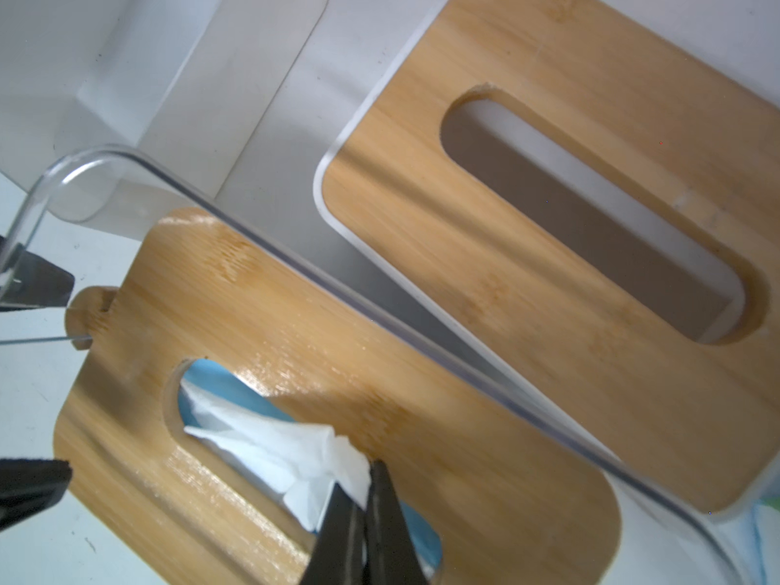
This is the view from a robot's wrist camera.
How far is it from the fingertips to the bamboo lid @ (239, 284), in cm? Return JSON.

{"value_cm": 6.7}

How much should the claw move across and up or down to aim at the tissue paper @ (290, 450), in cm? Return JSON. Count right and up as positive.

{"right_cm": -2.0, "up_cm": 0.4}

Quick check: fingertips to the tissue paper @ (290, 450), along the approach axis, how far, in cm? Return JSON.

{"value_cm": 0.5}

